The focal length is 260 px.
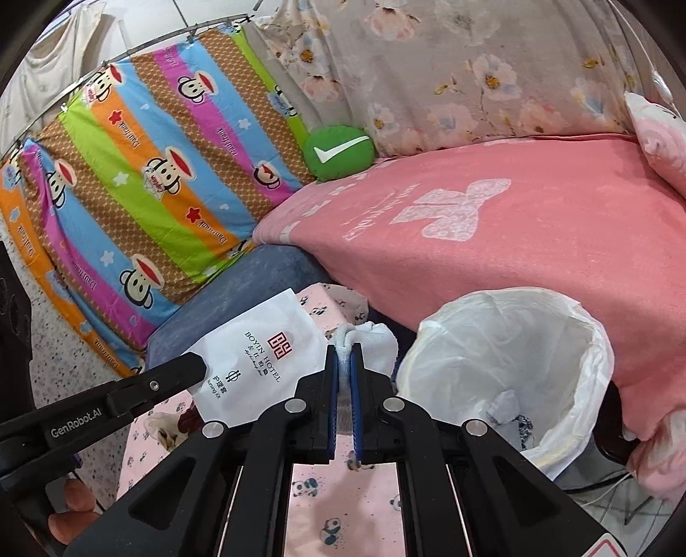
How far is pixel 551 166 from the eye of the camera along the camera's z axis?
44.8 cm

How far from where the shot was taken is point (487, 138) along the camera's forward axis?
772 millimetres

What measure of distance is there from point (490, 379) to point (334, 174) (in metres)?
1.15

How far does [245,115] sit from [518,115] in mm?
1127

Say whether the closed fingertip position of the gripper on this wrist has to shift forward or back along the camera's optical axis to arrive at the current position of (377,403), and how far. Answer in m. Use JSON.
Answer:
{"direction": "back", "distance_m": 0.046}

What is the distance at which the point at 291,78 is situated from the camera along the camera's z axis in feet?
3.28

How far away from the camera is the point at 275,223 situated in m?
1.07

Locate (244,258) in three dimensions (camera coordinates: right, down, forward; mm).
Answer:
(-451, -136, 1135)

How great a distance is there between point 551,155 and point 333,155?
0.98m

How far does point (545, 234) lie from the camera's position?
0.32 m

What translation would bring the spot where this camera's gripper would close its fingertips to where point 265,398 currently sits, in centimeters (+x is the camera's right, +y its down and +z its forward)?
(-5.1, 3.3, 2.3)

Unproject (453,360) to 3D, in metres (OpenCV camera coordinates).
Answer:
(0.157, 0.105, 0.353)

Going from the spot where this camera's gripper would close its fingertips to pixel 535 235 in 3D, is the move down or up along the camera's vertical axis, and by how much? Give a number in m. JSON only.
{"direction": "up", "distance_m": 0.120}

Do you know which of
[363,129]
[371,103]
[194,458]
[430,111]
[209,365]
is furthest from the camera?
[363,129]

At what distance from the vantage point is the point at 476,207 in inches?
18.39

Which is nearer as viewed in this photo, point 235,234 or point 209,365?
point 209,365

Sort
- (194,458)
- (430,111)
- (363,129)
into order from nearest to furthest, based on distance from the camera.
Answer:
(194,458)
(430,111)
(363,129)

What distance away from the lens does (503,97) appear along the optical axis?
0.58m

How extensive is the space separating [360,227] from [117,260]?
950 millimetres

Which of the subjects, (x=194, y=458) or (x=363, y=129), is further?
(x=363, y=129)

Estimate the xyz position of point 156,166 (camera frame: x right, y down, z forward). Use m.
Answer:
(-0.752, -0.484, 0.780)

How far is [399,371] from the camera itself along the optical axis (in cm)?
30.3

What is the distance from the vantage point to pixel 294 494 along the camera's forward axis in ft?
0.77

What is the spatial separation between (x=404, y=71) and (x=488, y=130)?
385mm

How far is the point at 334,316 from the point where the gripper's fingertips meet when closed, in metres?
0.35

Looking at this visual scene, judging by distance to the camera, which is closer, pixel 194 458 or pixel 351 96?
pixel 194 458

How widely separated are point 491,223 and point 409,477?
456 millimetres
